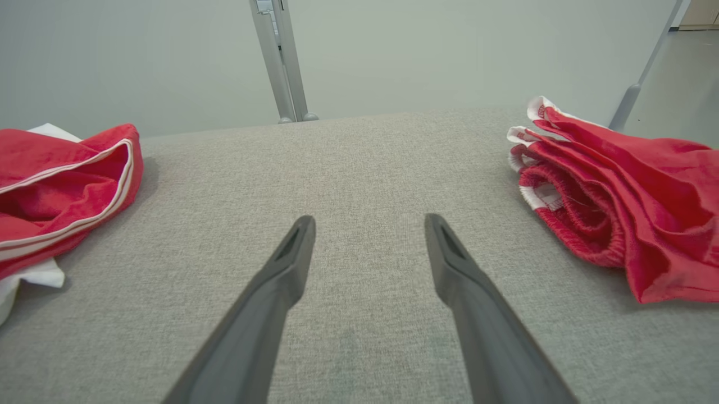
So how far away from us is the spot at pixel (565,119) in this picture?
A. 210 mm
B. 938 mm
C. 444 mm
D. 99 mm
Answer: A.
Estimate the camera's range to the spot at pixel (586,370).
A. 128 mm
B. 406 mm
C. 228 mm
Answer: A.
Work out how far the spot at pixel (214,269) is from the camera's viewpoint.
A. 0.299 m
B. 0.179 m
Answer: B.
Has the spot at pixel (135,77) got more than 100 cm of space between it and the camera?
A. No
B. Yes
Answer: A.
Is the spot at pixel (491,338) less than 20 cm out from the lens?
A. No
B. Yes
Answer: B.
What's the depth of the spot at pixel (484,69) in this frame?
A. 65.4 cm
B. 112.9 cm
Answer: A.
